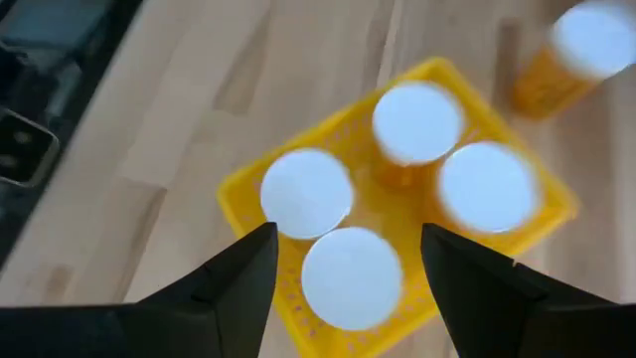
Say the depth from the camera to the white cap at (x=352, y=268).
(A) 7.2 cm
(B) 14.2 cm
(B)
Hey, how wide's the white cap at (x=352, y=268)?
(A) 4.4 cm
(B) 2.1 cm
(A)
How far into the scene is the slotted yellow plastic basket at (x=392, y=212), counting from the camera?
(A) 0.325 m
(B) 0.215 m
(B)
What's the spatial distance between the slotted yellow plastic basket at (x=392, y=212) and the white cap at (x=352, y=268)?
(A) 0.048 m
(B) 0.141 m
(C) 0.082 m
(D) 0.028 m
(C)
